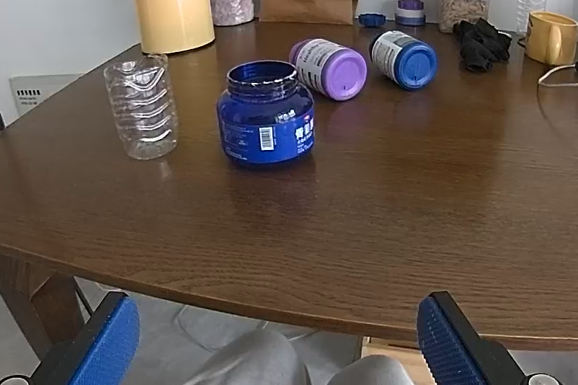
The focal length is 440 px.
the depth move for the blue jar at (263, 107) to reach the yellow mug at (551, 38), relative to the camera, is farther
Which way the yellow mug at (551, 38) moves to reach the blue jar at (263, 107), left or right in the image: left.
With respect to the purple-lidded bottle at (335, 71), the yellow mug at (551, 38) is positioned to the right in the frame.
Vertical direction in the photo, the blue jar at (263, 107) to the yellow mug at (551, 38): up.
